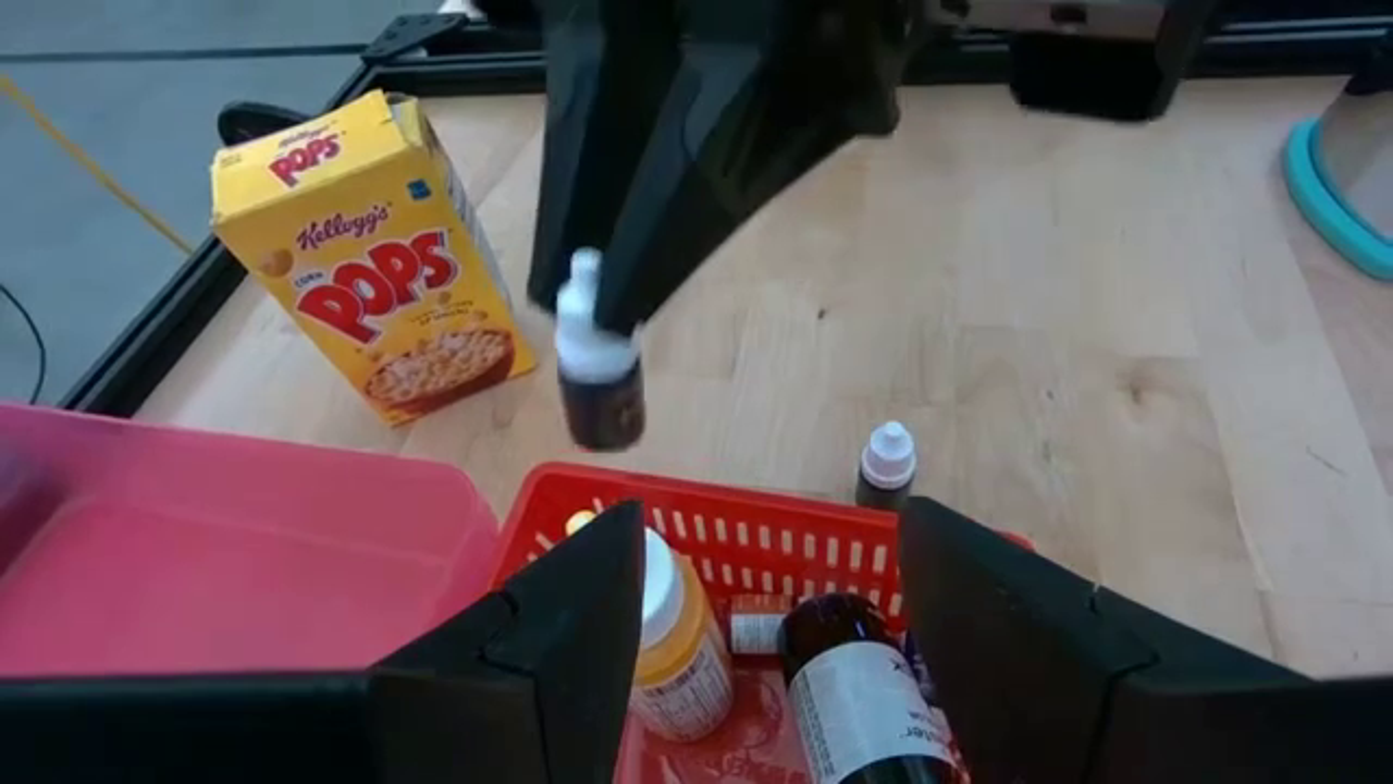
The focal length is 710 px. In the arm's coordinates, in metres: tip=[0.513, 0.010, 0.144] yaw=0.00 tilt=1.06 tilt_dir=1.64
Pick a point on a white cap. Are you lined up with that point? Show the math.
White cap: pixel (593, 375)
Spot straight below the gripper: (789, 714)
Offset right in the picture ≈ -0.033 m
Offset up in the picture ≈ 0.041 m
Picture right, in the arm's axes = (cos(yaw), sin(yaw)) = (cos(0.00), sin(0.00)) = (1.000, 0.000)
Picture up, in the arm's axes = (-sin(yaw), cos(yaw)) = (0.000, 1.000)
Move = offset right · picture right + offset up · picture up = -0.033 · (1.000, 0.000) + 0.041 · (0.000, 1.000) = (-0.033, 0.041) m
New position = tip + move = (0.513, 0.010) + (-0.033, 0.041) = (0.480, 0.051) m
Length of the move = √((-0.033)² + 0.041²) = 0.053 m
Lined up (within 0.02 m)? 0.053 ≥ 0.02, so no
